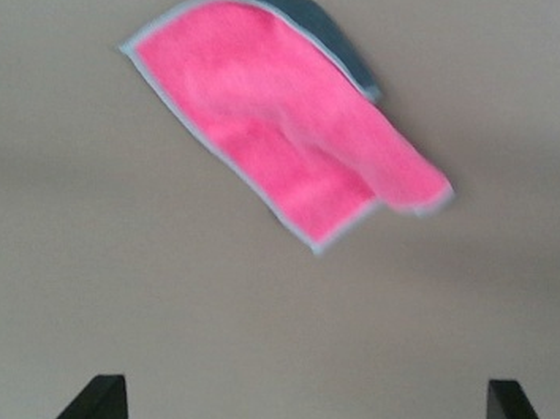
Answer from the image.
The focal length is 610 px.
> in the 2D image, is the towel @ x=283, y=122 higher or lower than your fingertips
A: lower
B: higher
B
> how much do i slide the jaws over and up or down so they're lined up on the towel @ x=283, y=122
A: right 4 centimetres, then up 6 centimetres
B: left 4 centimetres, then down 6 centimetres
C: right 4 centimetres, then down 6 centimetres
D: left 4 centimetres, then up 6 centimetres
D
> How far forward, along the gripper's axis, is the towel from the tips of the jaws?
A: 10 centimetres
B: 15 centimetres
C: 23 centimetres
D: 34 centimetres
D
